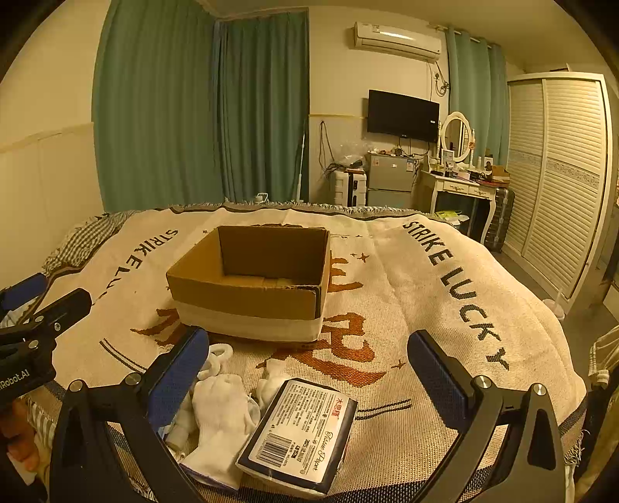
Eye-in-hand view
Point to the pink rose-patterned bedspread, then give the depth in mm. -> can't see any pink rose-patterned bedspread
Looking at this photo, what's the depth of the dressing table? Give it in mm. -> 1755 mm
Is the wall TV at less than 1300 mm from the camera? Return a boolean. -> false
Can you tell how far point (382, 228) is from the camera? Give it in mm. -> 652 mm
cream blanket visible? Return a boolean. -> true
